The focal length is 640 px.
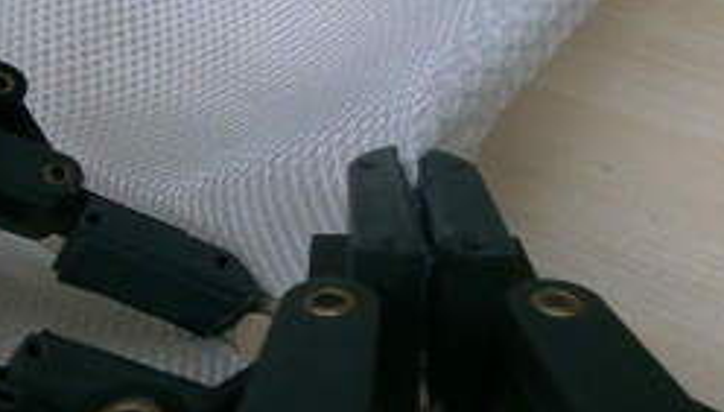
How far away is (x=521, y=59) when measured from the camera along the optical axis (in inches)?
4.82

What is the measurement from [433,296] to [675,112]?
129mm

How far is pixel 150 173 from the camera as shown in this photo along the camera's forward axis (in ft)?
0.607

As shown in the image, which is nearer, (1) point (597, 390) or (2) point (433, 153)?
(1) point (597, 390)

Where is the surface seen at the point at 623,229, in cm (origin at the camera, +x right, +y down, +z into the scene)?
(6.7, 0.6, 16.5)

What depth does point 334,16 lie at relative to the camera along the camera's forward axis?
202 millimetres

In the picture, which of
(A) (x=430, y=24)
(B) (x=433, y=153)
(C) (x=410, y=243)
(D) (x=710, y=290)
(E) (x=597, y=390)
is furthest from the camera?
(A) (x=430, y=24)

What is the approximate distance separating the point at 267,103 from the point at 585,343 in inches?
5.70

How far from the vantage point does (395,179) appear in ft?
0.306

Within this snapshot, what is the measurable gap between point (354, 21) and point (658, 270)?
4.46 inches

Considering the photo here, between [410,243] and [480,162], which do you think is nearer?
[410,243]

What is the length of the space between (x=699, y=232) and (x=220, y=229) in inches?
4.75

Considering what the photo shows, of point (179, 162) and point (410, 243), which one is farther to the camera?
point (179, 162)

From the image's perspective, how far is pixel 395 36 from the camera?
7.51 inches

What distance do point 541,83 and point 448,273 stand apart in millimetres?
127

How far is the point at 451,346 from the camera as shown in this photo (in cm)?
7.7

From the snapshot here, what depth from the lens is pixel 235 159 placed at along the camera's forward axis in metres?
0.178

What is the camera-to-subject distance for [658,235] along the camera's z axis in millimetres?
162

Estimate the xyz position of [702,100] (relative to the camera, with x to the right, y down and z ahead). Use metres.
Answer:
(0.094, -0.029, 0.175)

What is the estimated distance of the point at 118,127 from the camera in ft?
0.643

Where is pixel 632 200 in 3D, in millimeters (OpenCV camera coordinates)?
(71, -2, 167)

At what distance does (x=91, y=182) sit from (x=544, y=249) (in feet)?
0.419

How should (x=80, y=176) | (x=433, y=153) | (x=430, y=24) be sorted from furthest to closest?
(x=430, y=24), (x=80, y=176), (x=433, y=153)
